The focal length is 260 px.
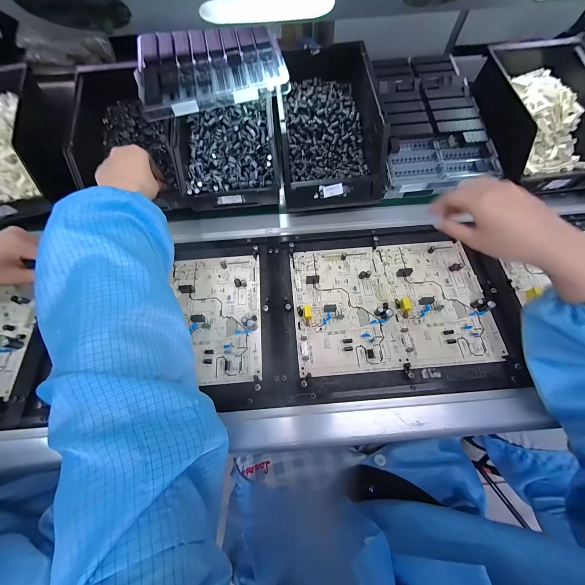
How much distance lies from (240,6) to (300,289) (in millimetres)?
404

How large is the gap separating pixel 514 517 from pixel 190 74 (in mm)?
1295

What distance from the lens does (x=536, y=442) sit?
49.7 centimetres

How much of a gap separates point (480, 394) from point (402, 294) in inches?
6.29

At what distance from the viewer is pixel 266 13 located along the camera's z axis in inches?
14.20

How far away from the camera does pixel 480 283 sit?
39.3 cm

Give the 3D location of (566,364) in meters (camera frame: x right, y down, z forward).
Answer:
(0.278, 0.073, 0.260)

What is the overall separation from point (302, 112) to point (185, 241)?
297 mm

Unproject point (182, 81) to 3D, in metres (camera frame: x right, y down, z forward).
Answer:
(-0.162, -0.310, 0.377)

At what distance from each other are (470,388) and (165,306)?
0.38 metres

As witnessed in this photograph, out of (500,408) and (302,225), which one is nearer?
(500,408)

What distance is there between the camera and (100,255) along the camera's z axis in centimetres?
23.6

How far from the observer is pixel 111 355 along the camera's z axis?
0.653ft

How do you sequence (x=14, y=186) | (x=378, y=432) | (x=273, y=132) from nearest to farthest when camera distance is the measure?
1. (x=378, y=432)
2. (x=273, y=132)
3. (x=14, y=186)

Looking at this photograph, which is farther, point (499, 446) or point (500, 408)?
point (499, 446)

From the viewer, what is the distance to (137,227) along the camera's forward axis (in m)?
0.28

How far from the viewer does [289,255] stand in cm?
42.8

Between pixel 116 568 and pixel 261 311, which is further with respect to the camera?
pixel 261 311

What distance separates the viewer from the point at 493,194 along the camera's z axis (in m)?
0.27

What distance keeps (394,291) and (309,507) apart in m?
0.38

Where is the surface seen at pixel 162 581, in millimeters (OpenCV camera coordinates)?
(-68, 151, 134)

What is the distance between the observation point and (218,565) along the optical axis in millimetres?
169

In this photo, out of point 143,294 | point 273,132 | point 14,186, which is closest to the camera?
point 143,294
